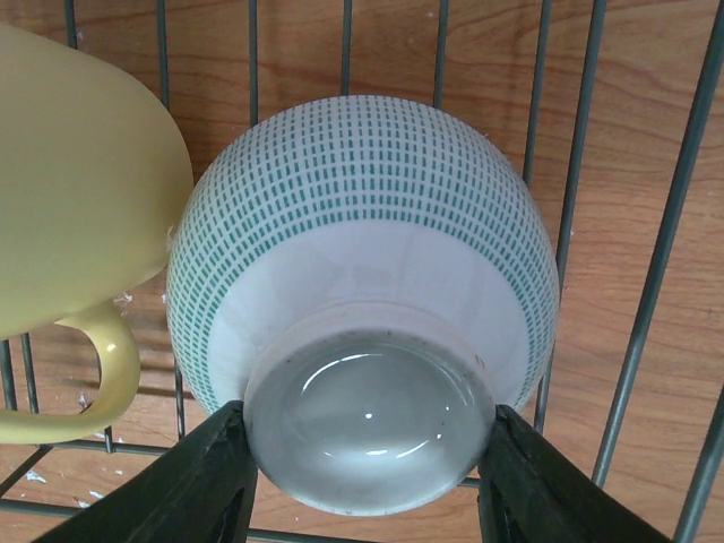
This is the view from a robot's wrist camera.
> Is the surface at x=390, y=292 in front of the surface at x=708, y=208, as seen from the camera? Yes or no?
yes
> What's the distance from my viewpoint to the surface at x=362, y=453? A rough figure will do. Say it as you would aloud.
ninety-one millimetres
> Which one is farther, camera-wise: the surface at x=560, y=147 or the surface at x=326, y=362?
the surface at x=560, y=147
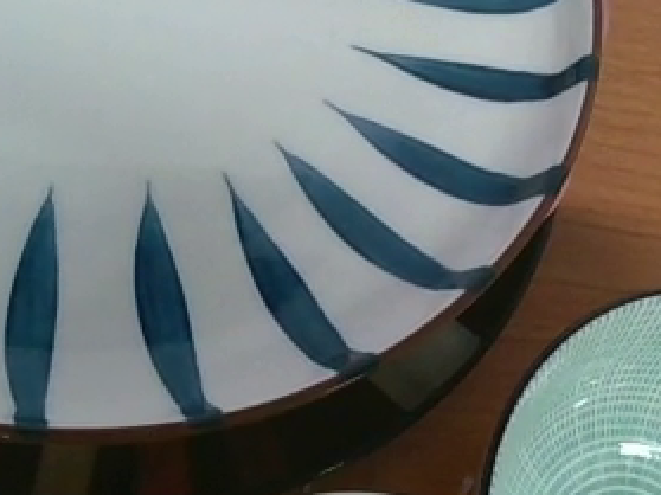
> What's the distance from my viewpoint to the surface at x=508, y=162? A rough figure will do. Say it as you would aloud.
one hundred ninety-two millimetres
